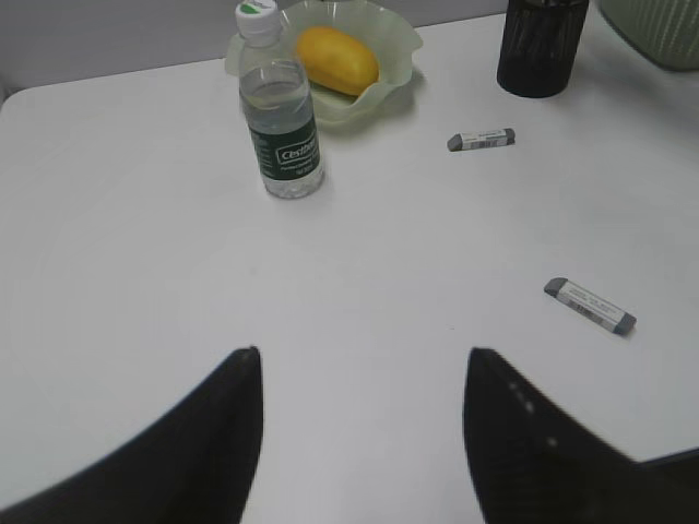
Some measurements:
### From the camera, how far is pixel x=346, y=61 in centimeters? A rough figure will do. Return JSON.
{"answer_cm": 58}

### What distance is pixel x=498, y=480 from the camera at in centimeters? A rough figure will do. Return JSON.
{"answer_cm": 10}

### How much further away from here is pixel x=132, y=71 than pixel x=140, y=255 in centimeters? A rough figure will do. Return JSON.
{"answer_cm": 20}

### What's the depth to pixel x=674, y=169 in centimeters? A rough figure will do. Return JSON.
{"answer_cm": 50}

